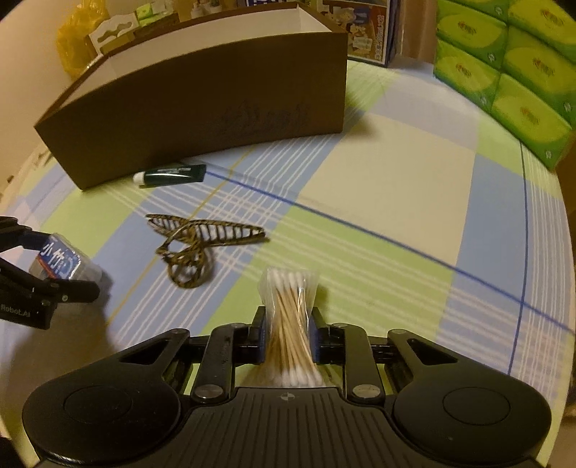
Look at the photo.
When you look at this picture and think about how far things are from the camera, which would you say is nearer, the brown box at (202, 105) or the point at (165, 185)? brown box at (202, 105)
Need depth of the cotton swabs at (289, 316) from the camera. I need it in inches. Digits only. 5.2
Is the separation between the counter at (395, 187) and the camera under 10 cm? no
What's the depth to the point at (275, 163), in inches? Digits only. 10.0
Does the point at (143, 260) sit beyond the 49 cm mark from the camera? no
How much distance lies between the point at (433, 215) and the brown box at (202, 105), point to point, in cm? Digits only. 23.4
